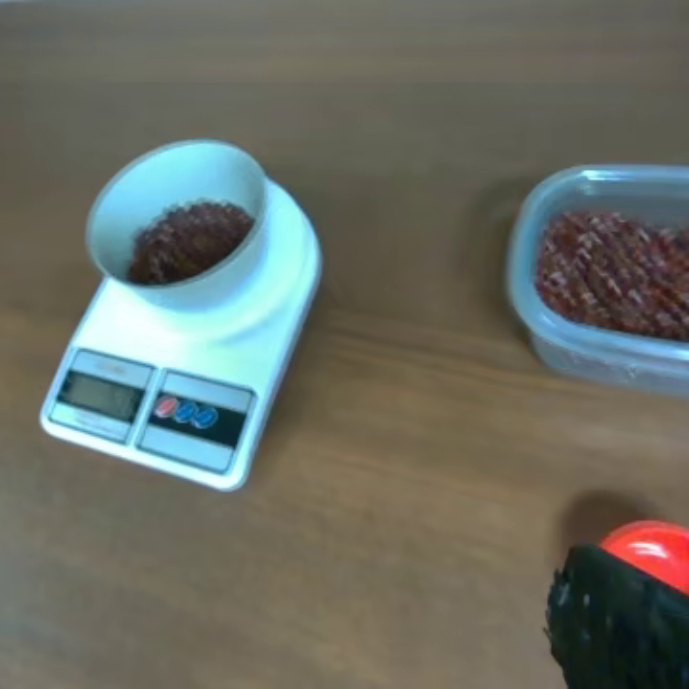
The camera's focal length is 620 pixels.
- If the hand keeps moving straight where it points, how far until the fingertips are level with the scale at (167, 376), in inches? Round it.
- 12 in
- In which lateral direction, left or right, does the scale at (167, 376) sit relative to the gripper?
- left
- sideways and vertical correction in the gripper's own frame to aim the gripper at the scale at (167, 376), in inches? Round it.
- left by 3 in / down by 5 in
